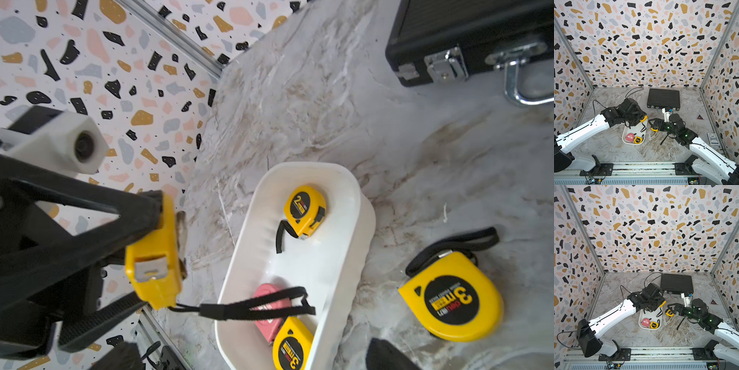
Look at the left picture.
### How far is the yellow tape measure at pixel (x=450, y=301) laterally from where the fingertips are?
15.1 centimetres to the right

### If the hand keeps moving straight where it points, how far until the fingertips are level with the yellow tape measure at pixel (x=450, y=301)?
8.0 centimetres

